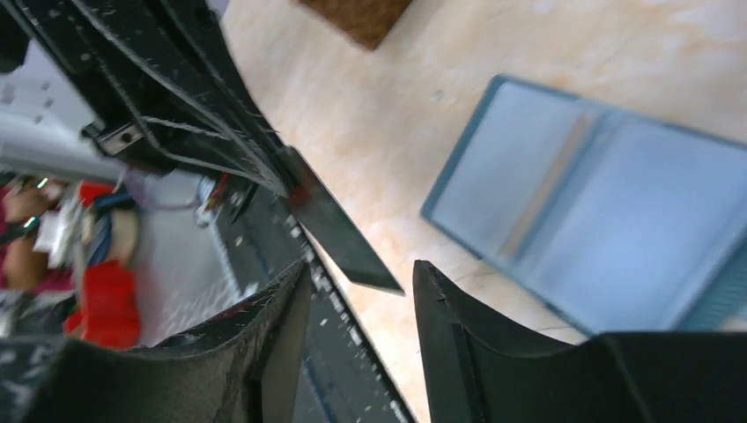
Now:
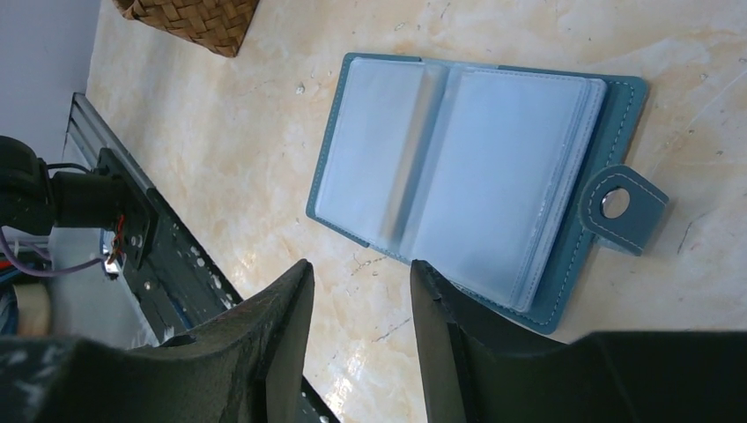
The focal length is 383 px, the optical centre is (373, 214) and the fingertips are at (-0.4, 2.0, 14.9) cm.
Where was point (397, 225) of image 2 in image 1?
[520, 247]
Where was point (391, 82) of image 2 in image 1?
[541, 113]
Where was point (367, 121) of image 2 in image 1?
[506, 144]
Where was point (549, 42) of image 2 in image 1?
[728, 113]
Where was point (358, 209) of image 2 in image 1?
[479, 222]
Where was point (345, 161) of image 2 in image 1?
[474, 176]
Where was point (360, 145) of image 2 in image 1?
[493, 165]
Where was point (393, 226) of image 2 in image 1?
[515, 247]
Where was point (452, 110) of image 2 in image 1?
[604, 156]
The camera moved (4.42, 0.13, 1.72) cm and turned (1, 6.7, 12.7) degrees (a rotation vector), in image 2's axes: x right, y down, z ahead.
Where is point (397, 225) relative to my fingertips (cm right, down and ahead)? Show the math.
Same point in image 1: (520, 247)
Lens distortion: small
Without the rotation = (520, 247) rotated by (-1, -6.7, -12.7) degrees = (475, 225)
Shift in x = 475 - 397 = 78 px
Pixels from centre = 475 - 373 = 102 px
Depth = (focal length × move right - pixels from centre × move ahead) / shift = (383 × 4.42 - 102 × 1.72) / 78 = (1692.86 - 175.44) / 78 = 1517.42 / 78 = 19.5 cm
Right of the camera = (x - centre x) × depth / focal length = (397 - 373) × 19.5 / 383 = 1.2 cm
Down from the camera = (y - centre y) × depth / focal length = (225 - 214) × 19.5 / 383 = 0.6 cm
From the fingertips = (right, down, depth) - fingertips = (1.2, 0.6, 19.5) - (-0.4, 2.0, 14.9) = (1.6, -1.4, 4.6) cm
Would closing now pinch that exact spot? no
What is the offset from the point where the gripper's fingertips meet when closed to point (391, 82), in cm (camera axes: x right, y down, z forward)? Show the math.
Same point in image 1: (541, 113)
Lens distortion: small
Without the rotation = (541, 113) rotated by (-1, -6.7, -12.7) degrees = (466, 96)
Shift in x = 466 - 391 = 75 px
Pixels from centre = 466 - 373 = 93 px
Depth = (focal length × move right - pixels from centre × move ahead) / shift = (383 × 4.42 - 93 × 1.72) / 75 = (1692.86 - 159.96) / 75 = 1532.9 / 75 = 20.4 cm
Right of the camera = (x - centre x) × depth / focal length = (391 - 373) × 20.4 / 383 = 1.0 cm
Down from the camera = (y - centre y) × depth / focal length = (82 - 214) × 20.4 / 383 = -7.0 cm
From the fingertips = (right, down, depth) - fingertips = (1.0, -7.0, 20.4) - (-0.4, 2.0, 14.9) = (1.4, -9.0, 5.5) cm
Would closing now pinch that exact spot? no
